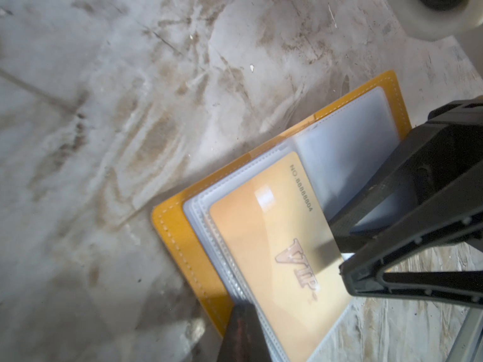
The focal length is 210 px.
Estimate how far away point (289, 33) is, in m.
0.15
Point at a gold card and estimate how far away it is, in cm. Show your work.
Location: (269, 217)
Opposite edges: (250, 179), (331, 329)
Span in the image = √((331 − 250)² + (329 − 179)²) = 170 px
True span ≈ 8.6 cm
Distance from the camera = focal length × true span ÷ span in the image = 210 × 8.6 ÷ 170 = 10.6 cm
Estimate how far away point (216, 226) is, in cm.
8.7
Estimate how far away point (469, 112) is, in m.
0.11
